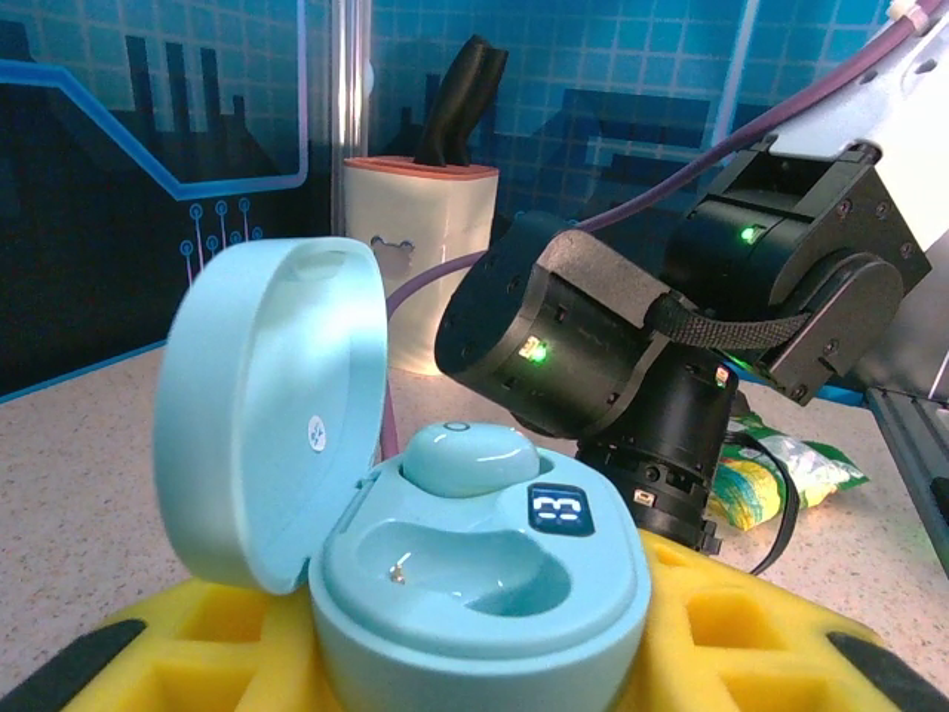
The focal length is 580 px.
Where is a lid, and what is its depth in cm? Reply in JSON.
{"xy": [272, 396], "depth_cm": 7.0}
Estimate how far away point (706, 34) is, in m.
0.63
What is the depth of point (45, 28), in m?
0.48
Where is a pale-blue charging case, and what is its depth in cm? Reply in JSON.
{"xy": [460, 607], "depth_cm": 5.5}
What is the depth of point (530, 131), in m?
0.75
